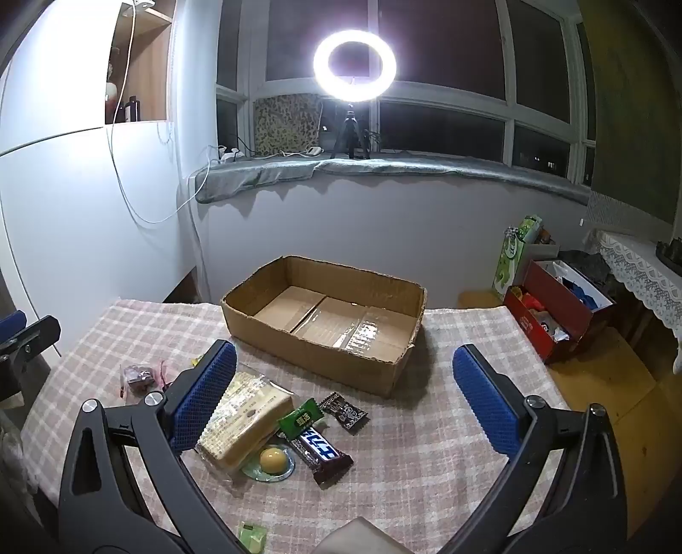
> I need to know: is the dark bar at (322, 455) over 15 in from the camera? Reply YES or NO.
NO
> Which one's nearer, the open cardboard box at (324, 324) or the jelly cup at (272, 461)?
the jelly cup
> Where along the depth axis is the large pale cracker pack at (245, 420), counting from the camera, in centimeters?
20.4 cm
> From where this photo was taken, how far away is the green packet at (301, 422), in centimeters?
22.1 cm
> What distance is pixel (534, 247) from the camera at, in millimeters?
704 mm
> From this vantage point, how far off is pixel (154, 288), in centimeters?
61.1 cm
